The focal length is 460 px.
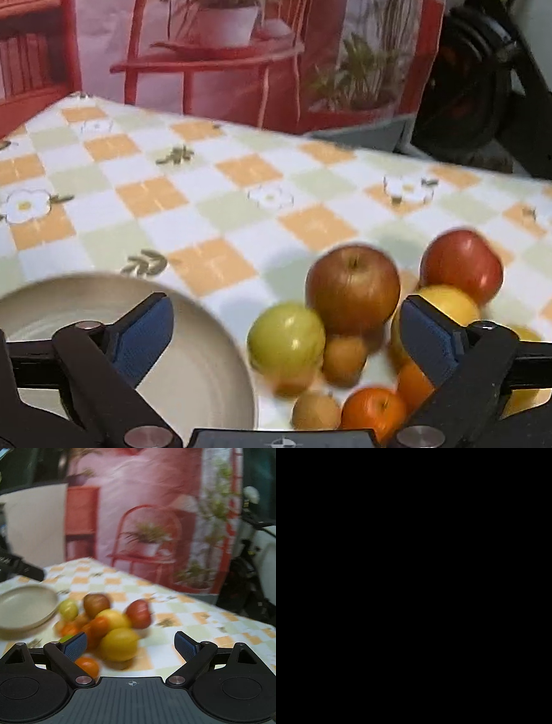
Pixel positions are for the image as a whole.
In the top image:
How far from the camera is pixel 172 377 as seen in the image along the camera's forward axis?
273mm

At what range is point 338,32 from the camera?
106.9 centimetres

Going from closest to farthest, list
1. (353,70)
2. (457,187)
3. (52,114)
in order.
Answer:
(457,187)
(52,114)
(353,70)

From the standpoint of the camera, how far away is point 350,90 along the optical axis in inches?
47.24

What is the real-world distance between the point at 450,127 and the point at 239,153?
1.123m

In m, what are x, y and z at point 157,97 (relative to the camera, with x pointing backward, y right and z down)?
(-0.905, -0.244, -0.256)

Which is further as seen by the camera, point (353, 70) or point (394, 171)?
point (353, 70)

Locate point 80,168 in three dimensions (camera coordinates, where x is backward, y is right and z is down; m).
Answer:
(-0.454, -0.205, -0.055)

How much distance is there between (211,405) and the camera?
260mm

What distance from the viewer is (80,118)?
1.800 feet

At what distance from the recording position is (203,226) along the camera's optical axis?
1.325ft

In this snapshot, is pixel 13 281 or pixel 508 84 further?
pixel 508 84

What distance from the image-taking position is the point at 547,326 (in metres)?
0.336

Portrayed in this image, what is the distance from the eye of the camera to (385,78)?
49.09 inches

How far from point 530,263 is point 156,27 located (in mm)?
753

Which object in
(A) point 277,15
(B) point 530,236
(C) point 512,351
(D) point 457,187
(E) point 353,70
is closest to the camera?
(C) point 512,351

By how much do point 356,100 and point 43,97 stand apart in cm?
81.6

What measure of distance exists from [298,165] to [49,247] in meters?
0.277

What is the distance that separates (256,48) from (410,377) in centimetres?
86.1

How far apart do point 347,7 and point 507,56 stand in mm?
522

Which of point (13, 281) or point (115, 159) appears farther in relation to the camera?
point (115, 159)

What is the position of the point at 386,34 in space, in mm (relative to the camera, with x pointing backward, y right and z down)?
(-1152, 298, -509)

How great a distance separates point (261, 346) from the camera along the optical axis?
0.877ft
